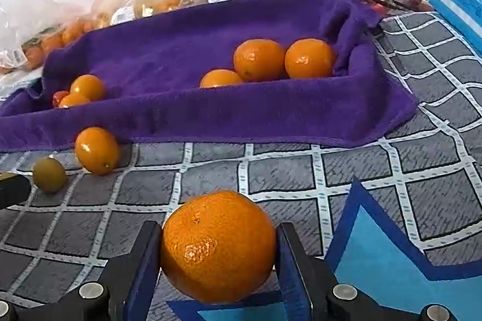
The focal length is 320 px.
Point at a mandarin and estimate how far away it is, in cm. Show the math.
Position in the image: (219, 246)
Opposite edges: (160, 246), (275, 246)
Size in the image = 275 - 160 = 115 px
Actual size ≈ 3.9 cm
Depth = focal length * actual size / size in the image = 320 * 3.9 / 115 = 10.9 cm
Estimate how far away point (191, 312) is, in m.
0.126
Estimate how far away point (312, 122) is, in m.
0.190
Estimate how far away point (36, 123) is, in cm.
25.2
